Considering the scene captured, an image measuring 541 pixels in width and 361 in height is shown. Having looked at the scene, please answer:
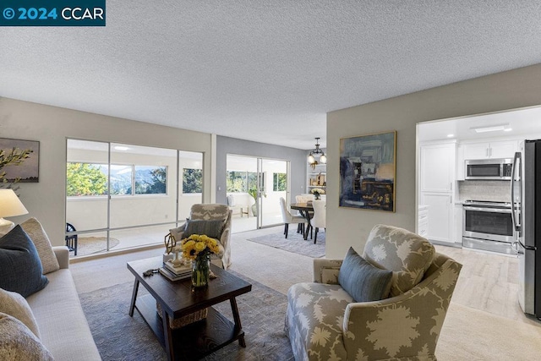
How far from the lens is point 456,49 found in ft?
6.84

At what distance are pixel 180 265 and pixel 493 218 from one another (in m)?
5.63

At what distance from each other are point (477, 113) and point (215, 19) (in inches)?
111

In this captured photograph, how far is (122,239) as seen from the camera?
4691 millimetres

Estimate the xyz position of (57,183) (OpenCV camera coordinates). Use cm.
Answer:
(-330, 5, 379)

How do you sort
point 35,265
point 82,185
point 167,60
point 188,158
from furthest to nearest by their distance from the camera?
point 188,158 → point 82,185 → point 167,60 → point 35,265

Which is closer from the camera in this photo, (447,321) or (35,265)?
(35,265)

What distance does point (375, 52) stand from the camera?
215 cm

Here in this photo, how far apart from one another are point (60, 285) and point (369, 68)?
337 cm

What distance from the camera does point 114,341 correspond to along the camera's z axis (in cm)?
200

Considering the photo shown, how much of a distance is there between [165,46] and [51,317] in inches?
83.5

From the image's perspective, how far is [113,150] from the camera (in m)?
4.46

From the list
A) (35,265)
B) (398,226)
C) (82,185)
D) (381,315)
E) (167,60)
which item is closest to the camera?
(381,315)

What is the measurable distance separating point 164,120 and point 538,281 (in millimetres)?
5533

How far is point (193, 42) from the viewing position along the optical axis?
2.01 meters

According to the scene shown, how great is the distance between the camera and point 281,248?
4.89 meters

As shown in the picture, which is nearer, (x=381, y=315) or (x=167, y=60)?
(x=381, y=315)

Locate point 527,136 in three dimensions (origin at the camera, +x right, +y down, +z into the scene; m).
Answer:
(4.78, -0.82, 4.55)

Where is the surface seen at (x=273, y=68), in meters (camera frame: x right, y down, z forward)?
(0.03, -1.13, 2.47)

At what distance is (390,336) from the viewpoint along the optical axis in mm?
1483

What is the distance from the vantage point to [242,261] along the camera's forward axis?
4047mm

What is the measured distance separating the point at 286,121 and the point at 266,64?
7.28 ft

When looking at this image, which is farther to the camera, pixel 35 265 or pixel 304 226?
pixel 304 226
